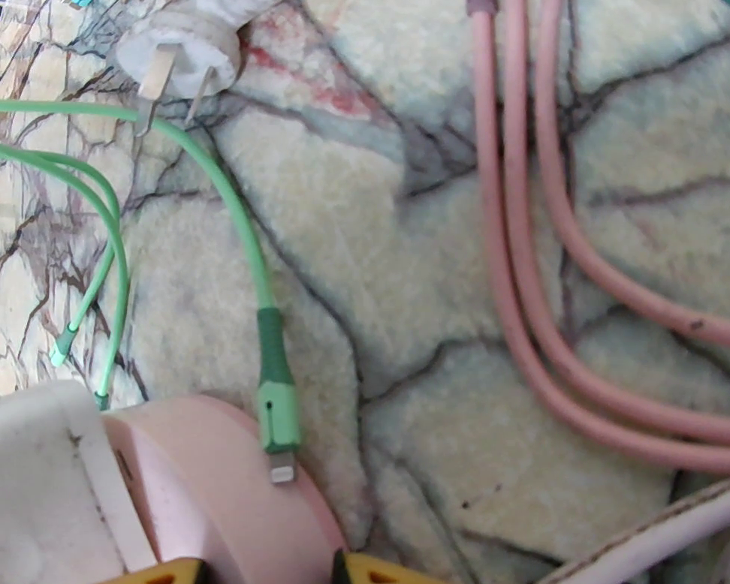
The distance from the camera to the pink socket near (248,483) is 9.5 centimeters.
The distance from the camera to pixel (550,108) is 7.4 centimeters.
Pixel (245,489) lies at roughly 9.3 centimeters from the camera.
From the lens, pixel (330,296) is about 10.6 centimeters away.
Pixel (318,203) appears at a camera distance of 10.7 centimeters.
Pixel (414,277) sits 9.4 centimeters from the camera.
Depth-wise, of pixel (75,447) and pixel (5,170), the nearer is pixel (75,447).
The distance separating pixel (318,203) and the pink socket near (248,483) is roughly 6.0 centimeters.
